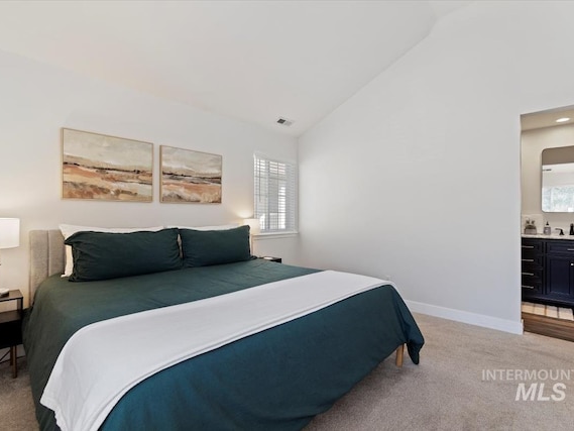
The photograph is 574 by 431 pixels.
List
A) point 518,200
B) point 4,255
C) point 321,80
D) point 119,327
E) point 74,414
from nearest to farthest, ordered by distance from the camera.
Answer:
point 74,414 → point 119,327 → point 4,255 → point 518,200 → point 321,80

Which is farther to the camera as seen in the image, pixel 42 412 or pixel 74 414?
pixel 42 412

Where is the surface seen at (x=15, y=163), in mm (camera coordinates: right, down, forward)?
(-2228, -430, 2354)

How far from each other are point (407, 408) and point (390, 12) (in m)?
3.43

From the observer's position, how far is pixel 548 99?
2.79 meters

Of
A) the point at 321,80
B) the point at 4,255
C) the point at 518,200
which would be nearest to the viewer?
the point at 4,255

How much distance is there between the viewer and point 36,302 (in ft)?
6.67

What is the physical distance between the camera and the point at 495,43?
301 centimetres

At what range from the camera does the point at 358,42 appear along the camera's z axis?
321 cm

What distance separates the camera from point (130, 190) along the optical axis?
2.99m

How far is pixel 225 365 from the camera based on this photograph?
1.13m

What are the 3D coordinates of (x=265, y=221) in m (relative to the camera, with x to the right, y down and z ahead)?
(-0.33, 0.09, 4.43)

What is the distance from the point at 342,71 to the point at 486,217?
7.66ft

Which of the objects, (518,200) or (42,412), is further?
(518,200)

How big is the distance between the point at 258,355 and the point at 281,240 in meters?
3.35

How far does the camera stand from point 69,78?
2.61 metres

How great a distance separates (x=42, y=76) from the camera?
8.13 ft

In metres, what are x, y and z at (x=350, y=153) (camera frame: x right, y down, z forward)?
(0.90, -0.88, 4.15)

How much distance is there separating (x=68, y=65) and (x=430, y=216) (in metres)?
3.99

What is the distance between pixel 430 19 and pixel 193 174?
3206mm

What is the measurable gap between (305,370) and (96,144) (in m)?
2.74

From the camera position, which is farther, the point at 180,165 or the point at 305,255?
the point at 305,255

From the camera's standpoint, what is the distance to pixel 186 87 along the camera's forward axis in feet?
10.4
